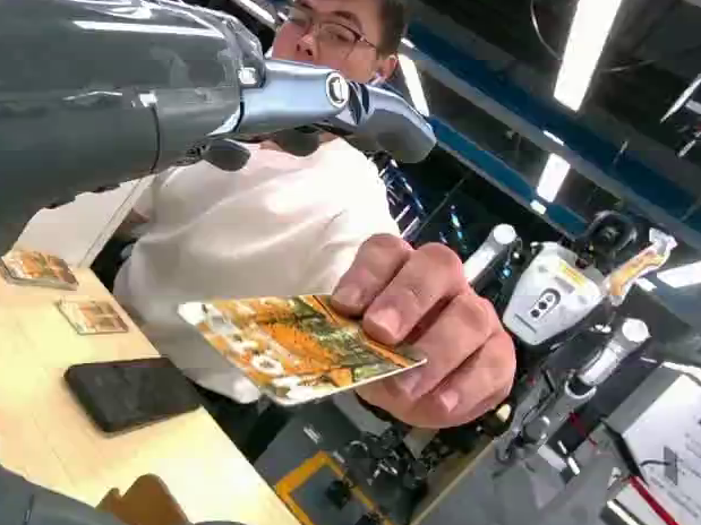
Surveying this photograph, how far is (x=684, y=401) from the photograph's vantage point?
6.011 meters

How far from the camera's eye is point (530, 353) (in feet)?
6.281

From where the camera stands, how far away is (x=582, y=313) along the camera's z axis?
1838mm

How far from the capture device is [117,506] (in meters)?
0.226

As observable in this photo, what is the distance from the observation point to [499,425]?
203.8 centimetres

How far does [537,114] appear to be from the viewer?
14.000 feet
